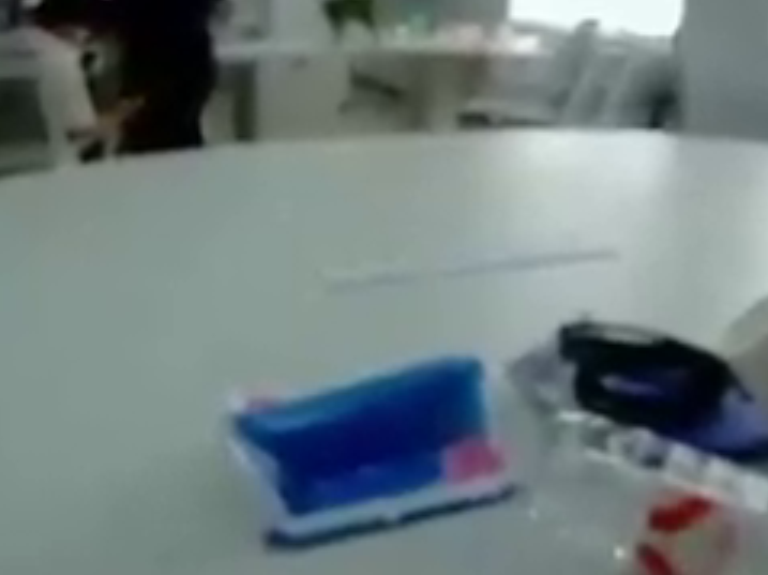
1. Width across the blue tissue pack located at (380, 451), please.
around 0.073 m
